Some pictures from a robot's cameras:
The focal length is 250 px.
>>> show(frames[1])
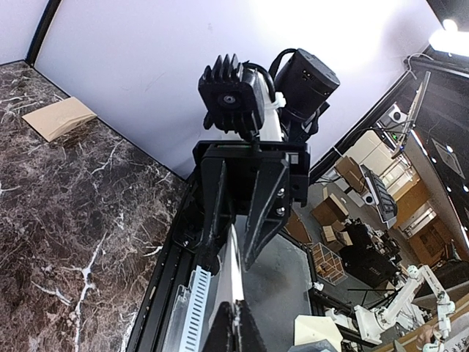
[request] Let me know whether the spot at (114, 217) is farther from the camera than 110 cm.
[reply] No
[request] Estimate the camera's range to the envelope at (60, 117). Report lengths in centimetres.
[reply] 54.5 cm
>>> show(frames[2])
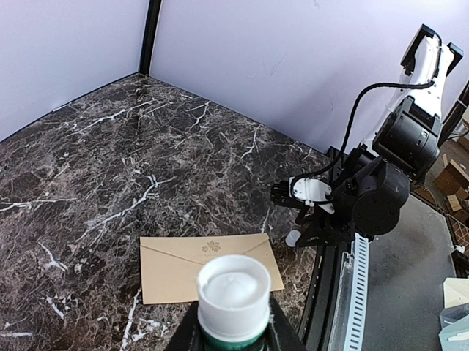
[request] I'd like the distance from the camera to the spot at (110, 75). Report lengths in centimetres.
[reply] 71.8 cm
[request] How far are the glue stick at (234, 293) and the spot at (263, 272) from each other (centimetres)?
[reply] 1.1 cm
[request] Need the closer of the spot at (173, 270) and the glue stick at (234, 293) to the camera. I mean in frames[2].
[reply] The glue stick at (234, 293)
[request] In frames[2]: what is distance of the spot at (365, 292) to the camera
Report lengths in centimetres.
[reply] 39.6 cm
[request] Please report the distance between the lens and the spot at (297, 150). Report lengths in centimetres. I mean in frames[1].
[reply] 20.2 cm
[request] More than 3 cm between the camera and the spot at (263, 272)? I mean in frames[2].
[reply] Yes
